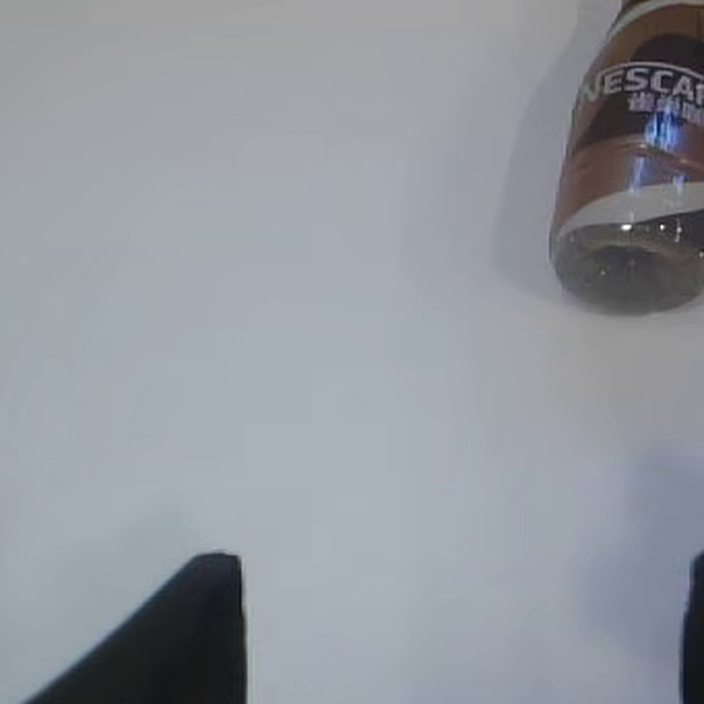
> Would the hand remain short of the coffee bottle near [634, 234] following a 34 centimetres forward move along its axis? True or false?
False
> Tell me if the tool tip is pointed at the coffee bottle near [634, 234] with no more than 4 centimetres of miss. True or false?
False
